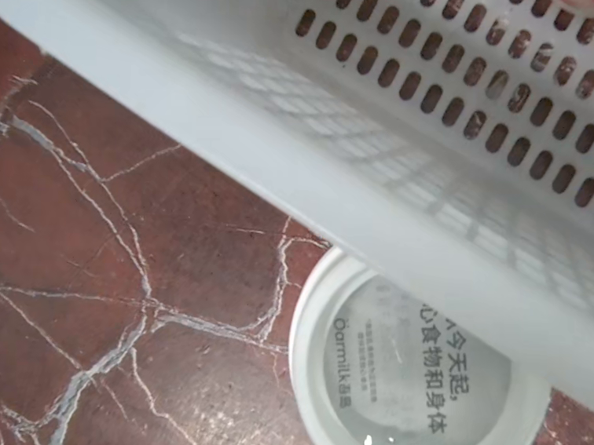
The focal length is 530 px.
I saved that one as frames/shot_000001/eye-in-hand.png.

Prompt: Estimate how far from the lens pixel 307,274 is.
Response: 218 millimetres

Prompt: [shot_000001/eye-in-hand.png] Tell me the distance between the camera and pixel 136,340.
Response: 237 millimetres

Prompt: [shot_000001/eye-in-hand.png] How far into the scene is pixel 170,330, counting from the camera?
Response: 233 millimetres

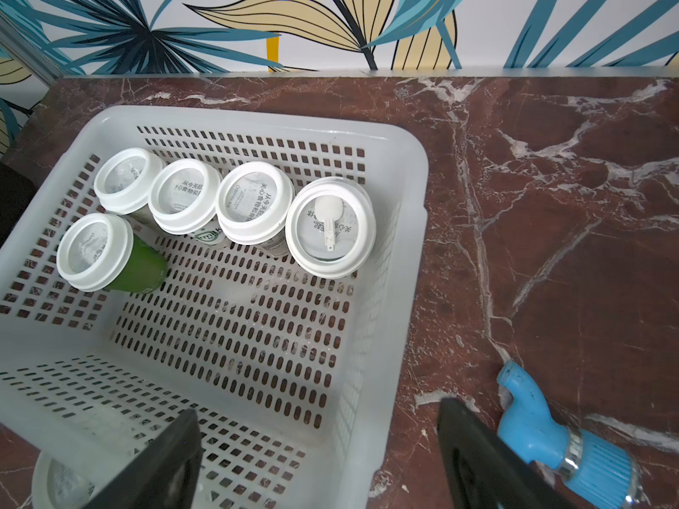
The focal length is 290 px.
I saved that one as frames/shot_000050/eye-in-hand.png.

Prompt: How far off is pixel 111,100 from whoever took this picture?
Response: 464 millimetres

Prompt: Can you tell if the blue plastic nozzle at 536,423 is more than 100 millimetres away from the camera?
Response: Yes

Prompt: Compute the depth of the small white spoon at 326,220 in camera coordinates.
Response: 229 millimetres

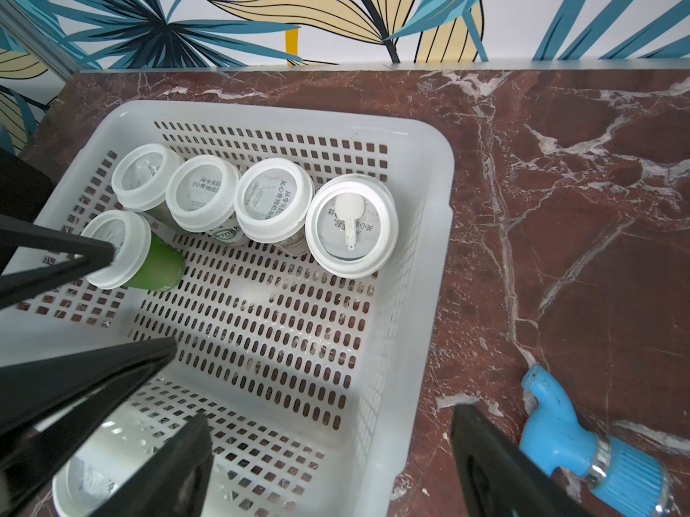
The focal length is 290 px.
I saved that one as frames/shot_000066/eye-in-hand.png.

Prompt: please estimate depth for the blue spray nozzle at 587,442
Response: 199 millimetres

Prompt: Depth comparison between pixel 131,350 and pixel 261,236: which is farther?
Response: Pixel 261,236

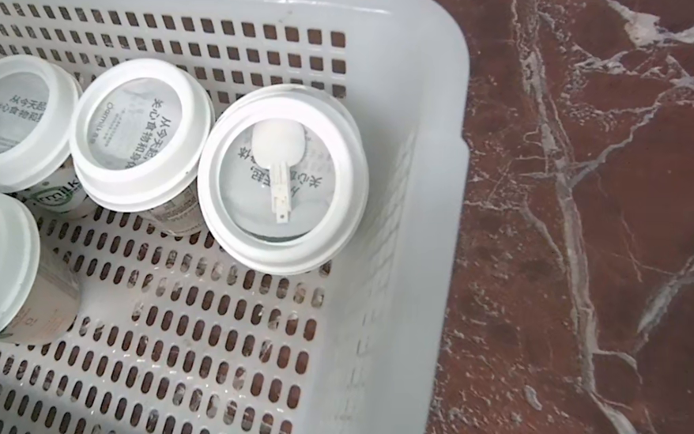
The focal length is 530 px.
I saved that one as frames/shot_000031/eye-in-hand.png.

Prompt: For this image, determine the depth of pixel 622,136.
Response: 312 millimetres

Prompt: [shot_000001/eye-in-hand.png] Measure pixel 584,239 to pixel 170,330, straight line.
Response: 170 millimetres

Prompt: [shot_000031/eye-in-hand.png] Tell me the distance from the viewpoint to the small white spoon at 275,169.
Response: 226 millimetres

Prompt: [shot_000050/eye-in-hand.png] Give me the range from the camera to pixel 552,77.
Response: 338 millimetres

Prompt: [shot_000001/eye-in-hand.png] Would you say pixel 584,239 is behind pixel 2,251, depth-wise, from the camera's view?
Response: No

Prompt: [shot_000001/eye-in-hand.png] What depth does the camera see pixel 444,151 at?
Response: 196 millimetres

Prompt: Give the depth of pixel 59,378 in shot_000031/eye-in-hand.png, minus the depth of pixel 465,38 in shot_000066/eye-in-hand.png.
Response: -90 millimetres

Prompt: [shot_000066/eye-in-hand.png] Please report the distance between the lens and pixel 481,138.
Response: 319 millimetres

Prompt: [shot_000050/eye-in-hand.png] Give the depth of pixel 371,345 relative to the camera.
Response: 169 millimetres

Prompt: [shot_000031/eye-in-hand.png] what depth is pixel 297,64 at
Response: 251 millimetres

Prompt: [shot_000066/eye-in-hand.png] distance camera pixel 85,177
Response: 275 millimetres

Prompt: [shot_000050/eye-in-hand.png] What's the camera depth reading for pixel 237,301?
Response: 295 millimetres

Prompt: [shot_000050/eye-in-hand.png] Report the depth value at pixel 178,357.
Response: 284 millimetres

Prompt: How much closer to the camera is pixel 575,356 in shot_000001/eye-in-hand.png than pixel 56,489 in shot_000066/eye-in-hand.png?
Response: 107 millimetres

